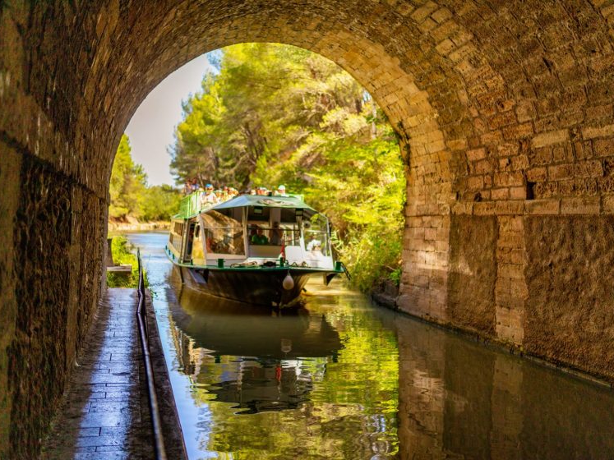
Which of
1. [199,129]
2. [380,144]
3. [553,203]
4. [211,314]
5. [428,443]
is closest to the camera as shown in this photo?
[428,443]

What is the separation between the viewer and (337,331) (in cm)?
1241

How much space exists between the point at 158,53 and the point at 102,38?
4.49 m

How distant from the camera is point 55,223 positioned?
429cm

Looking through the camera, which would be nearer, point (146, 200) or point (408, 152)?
point (408, 152)

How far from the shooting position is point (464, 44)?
9.86 m

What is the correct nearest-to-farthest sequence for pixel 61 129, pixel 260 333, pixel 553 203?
pixel 61 129 → pixel 553 203 → pixel 260 333

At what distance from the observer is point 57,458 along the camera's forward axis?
3.73m

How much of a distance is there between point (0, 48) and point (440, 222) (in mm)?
10869

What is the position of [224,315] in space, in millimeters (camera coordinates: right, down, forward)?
(-1838, 1903, 14318)

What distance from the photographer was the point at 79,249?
6.10m

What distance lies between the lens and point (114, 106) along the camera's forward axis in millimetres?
8299

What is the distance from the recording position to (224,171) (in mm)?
42196

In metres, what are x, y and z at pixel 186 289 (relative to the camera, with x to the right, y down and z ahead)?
(-3.55, 1.75, 18.81)

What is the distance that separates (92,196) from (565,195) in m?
6.37

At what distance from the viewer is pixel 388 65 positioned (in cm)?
1212

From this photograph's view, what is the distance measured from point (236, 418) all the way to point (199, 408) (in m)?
0.53

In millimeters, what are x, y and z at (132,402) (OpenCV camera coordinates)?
(-1353, 1337, 4975)

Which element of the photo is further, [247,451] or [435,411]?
[435,411]

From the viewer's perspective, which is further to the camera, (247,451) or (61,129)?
(247,451)

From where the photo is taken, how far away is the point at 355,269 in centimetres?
1824

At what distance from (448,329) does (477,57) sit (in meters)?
5.09

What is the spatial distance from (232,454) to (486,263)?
22.2 feet
